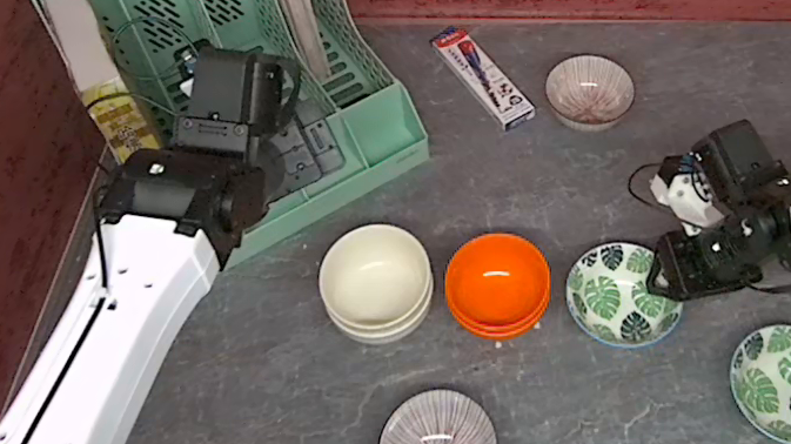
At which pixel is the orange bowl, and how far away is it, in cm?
(496, 287), 92.8 cm
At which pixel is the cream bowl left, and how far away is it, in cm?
(377, 278), 92.7 cm
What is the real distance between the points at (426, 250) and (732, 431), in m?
0.36
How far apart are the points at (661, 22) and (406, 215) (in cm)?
48.7
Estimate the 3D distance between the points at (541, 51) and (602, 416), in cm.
51.7
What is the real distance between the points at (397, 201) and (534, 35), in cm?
32.7
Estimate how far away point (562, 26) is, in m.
1.24
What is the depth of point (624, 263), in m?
0.95
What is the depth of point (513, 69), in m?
1.18
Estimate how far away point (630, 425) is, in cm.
87.4
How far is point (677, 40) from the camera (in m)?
1.22
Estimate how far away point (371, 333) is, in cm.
86.5
